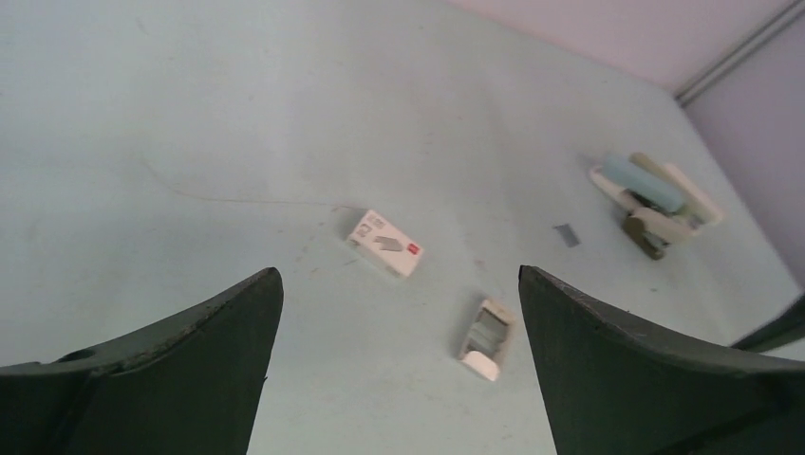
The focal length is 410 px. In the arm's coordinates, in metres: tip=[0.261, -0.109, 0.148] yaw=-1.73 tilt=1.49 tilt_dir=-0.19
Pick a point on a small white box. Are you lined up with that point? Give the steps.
Small white box: pixel (385, 244)
Where the gripper would land if it went straight down: (308, 374)
Offset right in the image ≈ 0.042 m
Offset up in the image ≈ 0.096 m
Image right, in the arm's axes = (cos(yaw), sin(yaw)) = (cos(-1.73), sin(-1.73)) = (-0.159, -0.987)
Image up, in the arm's axes = (-sin(yaw), cos(yaw)) = (0.987, -0.159)
Move = offset right * image right + offset up * image up = 0.042 * (-0.159, -0.987) + 0.096 * (0.987, -0.159) = (0.088, -0.057) m
Target = tip + move = (0.261, -0.109) + (0.088, -0.057) = (0.349, -0.166) m
Distance to move = sqrt(0.088^2 + (-0.057)^2) = 0.105 m
Lined up (within 0.02 m)? 0.105 >= 0.02, so no
